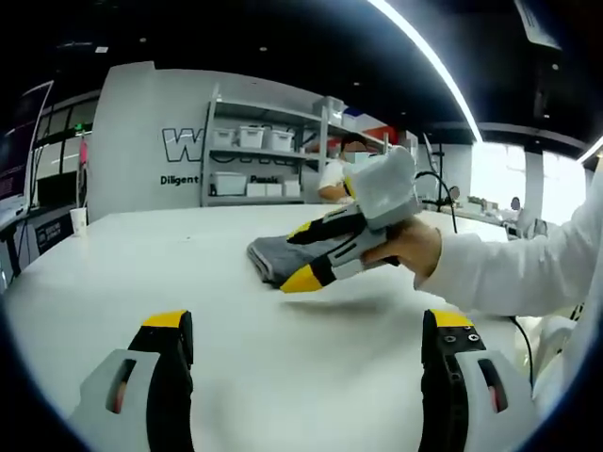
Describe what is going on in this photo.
A person in white sleeves is holding a gripper device with yellow-tipped jaws near a folded grey cloth on a large white table. Behind the table there is a shelf with bins, another person, and a pale wall with dark lettering. The yellow-tipped jaws of the gripper carrying the camera show at the bottom of the view.
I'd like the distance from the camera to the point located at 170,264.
29 centimeters
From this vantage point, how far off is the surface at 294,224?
69 centimeters
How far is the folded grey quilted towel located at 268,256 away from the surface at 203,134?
266 centimeters
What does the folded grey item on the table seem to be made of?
It seems to be made of soft fabric.
